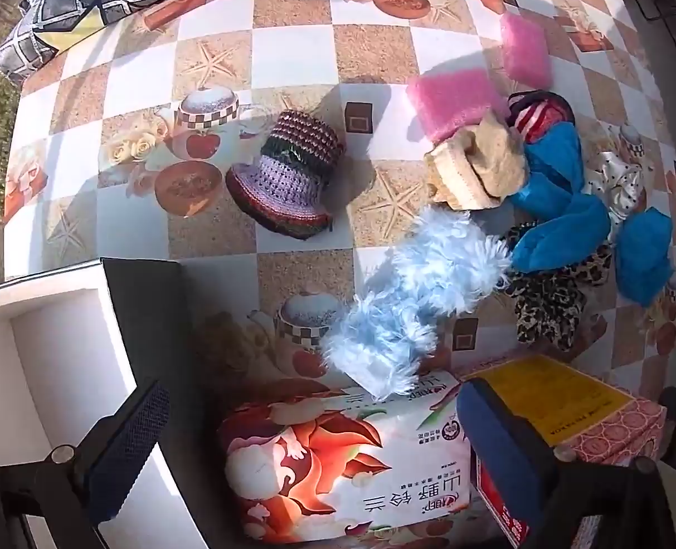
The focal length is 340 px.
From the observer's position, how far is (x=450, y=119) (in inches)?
8.42

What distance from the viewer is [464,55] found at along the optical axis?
235mm

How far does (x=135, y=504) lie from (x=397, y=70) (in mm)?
440

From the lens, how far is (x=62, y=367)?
215 mm

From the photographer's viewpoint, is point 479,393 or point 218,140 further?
point 218,140

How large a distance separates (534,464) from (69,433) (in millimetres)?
345

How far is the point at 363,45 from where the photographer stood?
23.0cm

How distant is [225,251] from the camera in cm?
22.9

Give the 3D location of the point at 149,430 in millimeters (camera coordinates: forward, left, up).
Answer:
(85, 57, -48)

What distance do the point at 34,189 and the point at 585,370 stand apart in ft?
1.761

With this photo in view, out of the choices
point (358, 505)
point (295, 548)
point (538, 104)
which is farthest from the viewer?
point (295, 548)

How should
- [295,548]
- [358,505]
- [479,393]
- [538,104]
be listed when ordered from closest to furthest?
[479,393] → [358,505] → [538,104] → [295,548]

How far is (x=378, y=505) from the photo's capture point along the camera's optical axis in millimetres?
174

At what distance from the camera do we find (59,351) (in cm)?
21.5

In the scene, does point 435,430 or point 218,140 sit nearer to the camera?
point 435,430

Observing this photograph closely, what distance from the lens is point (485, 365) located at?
0.232 m

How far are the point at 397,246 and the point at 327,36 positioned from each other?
0.179 meters

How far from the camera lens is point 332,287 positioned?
23.4cm

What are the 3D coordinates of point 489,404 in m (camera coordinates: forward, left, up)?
(0.087, -0.044, -0.037)

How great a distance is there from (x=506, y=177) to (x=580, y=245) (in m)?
0.063

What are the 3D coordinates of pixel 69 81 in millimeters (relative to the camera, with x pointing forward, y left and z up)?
(209, 248, 187)

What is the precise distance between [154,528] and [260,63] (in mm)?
424

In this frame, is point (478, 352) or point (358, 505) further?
point (478, 352)
